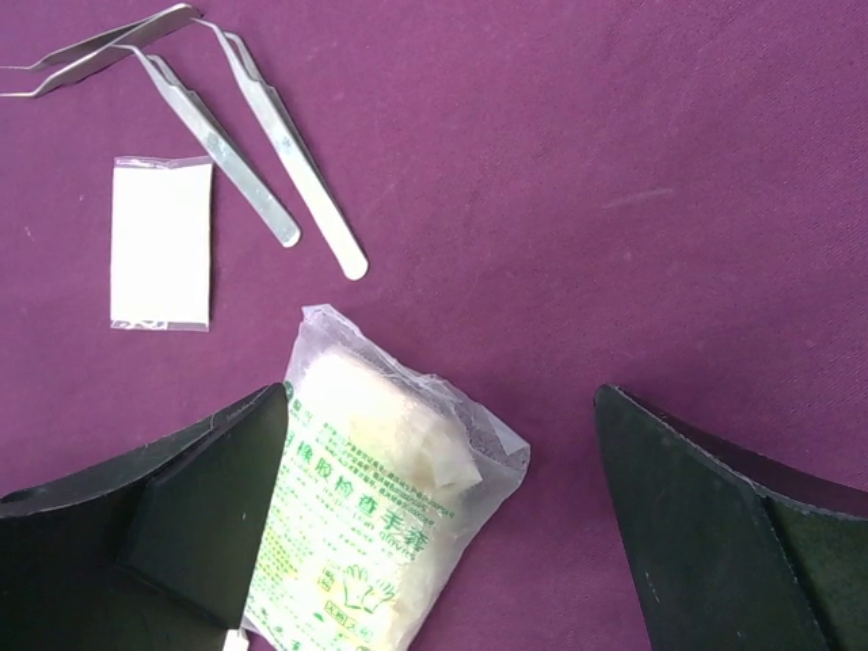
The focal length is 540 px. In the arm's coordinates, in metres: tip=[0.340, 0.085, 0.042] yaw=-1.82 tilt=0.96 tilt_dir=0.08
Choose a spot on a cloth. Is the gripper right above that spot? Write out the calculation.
Cloth: pixel (592, 193)
Where the gripper would land: (471, 390)
Gap right in the picture ≈ 0.038 m
Gap up in the picture ≈ 0.059 m
Picture right, in the arm's axes = (cos(yaw), sin(yaw)) = (cos(-1.82), sin(-1.82)) = (-0.247, -0.969)
Picture up, in the arm's axes = (-sin(yaw), cos(yaw)) = (0.969, -0.247)
Move = gap right × picture right + gap up × picture up = 0.038 × (-0.247, -0.969) + 0.059 × (0.969, -0.247) = (0.048, -0.051) m
Goal = tip + move = (0.340, 0.085) + (0.048, -0.051) = (0.388, 0.034) m
Length of the move = √(0.048² + (-0.051)²) = 0.070 m
Lined up (within 0.02 m)? 0.070 ≥ 0.02, so no
